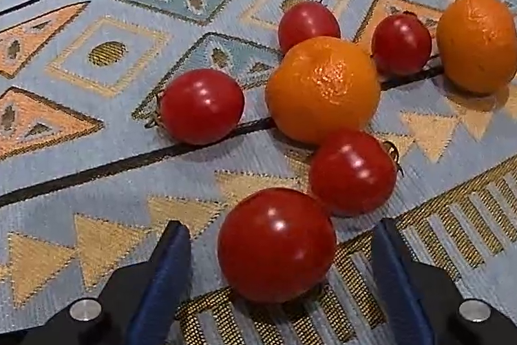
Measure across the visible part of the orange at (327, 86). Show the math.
Real size ≈ 4.2 cm
Opposite edges: (268, 109), (375, 69)
Size in pixels = sqrt((375 - 268)^2 + (109 - 69)^2) = 114 px
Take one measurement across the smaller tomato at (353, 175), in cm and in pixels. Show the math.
Real size ≈ 2.8 cm
Opposite edges: (321, 144), (384, 204)
Size in pixels = sqrt((384 - 321)^2 + (204 - 144)^2) = 87 px
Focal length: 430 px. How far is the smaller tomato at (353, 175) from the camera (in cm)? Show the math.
Depth = focal length * real size / size in pixels = 430 * 2.8 / 87 = 13.8 cm
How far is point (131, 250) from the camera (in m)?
0.13
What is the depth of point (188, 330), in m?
0.11
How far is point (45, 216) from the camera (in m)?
0.13
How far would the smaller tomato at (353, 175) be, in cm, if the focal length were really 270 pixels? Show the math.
Depth = focal length * real size / size in pixels = 270 * 2.8 / 87 = 8.7 cm
